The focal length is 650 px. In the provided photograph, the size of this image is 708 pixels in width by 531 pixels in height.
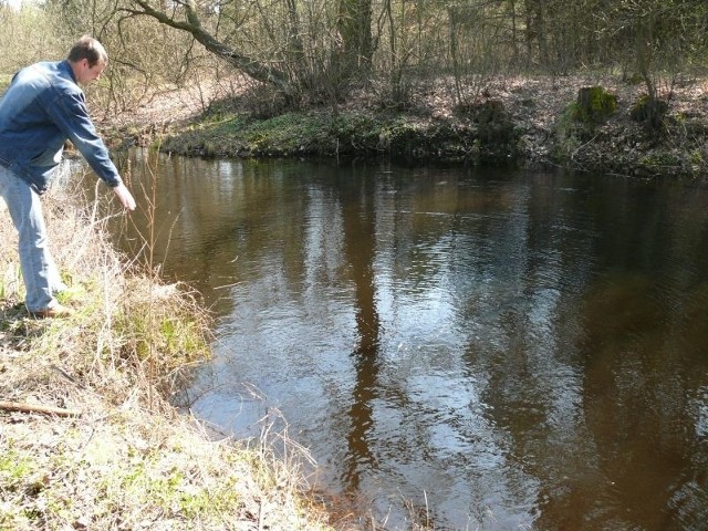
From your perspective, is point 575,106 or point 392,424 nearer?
point 392,424

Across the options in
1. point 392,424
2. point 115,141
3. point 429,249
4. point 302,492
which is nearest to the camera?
point 302,492

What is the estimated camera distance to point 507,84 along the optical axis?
19.8 metres

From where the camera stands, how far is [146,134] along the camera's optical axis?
2208 centimetres

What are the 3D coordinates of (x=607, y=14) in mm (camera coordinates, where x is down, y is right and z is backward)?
(-6976, 7069, -18156)

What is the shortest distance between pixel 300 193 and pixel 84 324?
984cm

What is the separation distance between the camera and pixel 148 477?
139 inches

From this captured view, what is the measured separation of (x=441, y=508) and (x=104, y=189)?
11.8 meters

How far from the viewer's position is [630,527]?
421cm

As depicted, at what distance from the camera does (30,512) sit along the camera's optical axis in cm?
312

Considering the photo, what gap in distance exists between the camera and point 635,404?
5.62m

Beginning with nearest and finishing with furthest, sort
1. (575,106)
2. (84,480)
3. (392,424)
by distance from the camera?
(84,480) < (392,424) < (575,106)

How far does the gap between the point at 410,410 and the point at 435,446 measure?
1.76 feet

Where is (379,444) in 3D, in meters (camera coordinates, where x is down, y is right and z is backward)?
(1.40, 0.20, -5.10)

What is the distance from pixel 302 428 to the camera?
532 cm

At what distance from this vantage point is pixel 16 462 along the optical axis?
337 centimetres

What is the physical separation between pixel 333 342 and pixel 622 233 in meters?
6.23

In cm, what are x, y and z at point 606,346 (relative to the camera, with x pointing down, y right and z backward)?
(83, 259, -668)

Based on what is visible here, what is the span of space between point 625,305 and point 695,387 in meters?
2.03

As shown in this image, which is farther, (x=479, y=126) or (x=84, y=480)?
(x=479, y=126)

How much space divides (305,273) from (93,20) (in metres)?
13.4

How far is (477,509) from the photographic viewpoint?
438 cm

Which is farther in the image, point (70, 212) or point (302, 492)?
point (70, 212)
